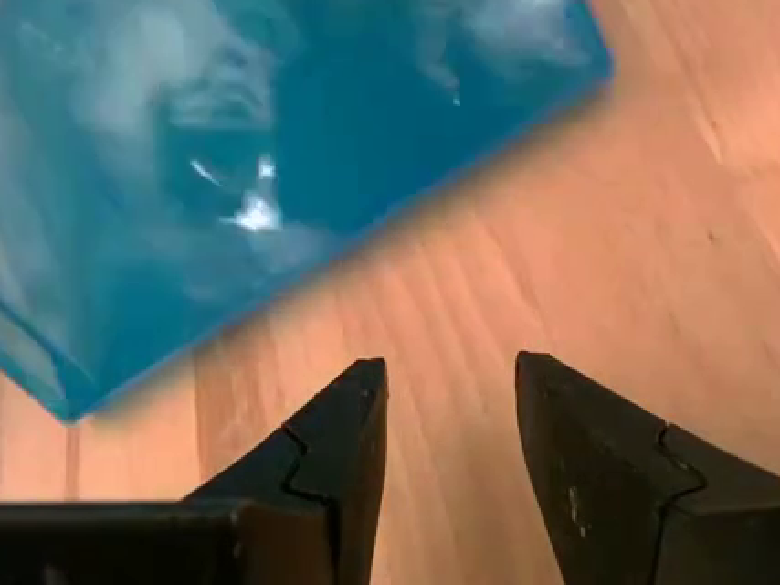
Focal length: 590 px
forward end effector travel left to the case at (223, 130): 4.7 cm
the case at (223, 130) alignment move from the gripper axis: Left 5.0 cm; up 3.7 cm
